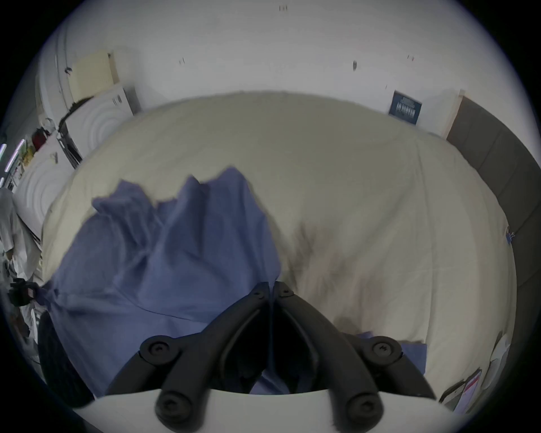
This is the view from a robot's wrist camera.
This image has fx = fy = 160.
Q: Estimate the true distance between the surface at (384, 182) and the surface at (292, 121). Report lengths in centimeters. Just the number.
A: 24.8
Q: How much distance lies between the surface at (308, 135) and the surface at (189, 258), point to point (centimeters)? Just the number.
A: 29.4
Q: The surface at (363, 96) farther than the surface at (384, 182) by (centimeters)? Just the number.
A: 33.7
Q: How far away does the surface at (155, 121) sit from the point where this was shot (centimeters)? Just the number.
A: 47.3
